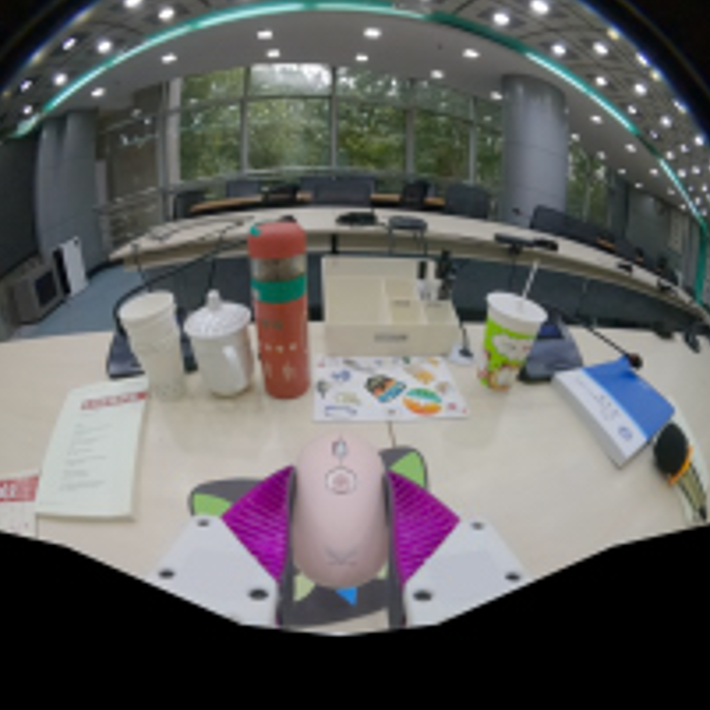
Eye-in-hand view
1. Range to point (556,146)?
2.458 metres, roughly.
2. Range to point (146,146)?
2.981 metres, roughly.
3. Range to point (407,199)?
2.462 metres, roughly.
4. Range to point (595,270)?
1.580 metres, roughly.
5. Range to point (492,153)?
4.138 metres, roughly.
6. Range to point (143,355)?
0.332 metres, roughly.
